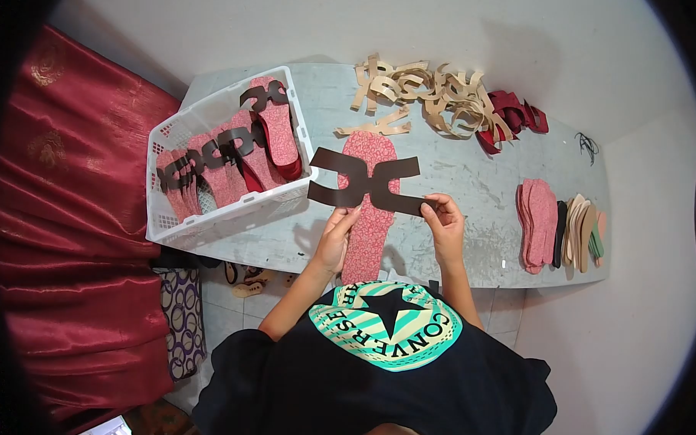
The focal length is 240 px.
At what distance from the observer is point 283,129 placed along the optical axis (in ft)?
1.606

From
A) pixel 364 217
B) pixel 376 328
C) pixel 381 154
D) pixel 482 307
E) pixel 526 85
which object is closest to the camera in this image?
pixel 376 328

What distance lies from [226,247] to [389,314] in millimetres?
517

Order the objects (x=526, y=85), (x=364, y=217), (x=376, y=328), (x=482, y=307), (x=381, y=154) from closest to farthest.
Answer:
1. (x=376, y=328)
2. (x=381, y=154)
3. (x=364, y=217)
4. (x=526, y=85)
5. (x=482, y=307)

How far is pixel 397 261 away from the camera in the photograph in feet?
1.946

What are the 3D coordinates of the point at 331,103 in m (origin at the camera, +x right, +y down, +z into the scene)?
(-0.051, -0.346, 0.658)

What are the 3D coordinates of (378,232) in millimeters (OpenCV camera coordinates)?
(45, 22, 349)

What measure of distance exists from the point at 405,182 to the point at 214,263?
1228 mm

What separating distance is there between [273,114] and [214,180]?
228 millimetres

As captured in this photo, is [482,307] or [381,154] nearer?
[381,154]

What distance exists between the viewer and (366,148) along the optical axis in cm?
30.4

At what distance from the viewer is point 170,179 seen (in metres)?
0.493

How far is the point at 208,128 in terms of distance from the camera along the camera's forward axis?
1.912 ft

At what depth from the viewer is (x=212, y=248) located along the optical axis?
596 mm

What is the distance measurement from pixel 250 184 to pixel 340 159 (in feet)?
1.200

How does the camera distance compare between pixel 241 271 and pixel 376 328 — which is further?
pixel 241 271

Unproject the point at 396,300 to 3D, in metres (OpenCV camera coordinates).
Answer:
(0.061, 0.106, 0.282)

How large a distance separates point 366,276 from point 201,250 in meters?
0.519

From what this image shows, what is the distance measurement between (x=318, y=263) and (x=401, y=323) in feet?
0.480

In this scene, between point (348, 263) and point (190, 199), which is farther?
point (190, 199)

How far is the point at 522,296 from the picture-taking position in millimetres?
1262

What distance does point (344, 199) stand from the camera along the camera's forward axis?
13.17 inches

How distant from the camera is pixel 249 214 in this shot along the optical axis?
60.9cm
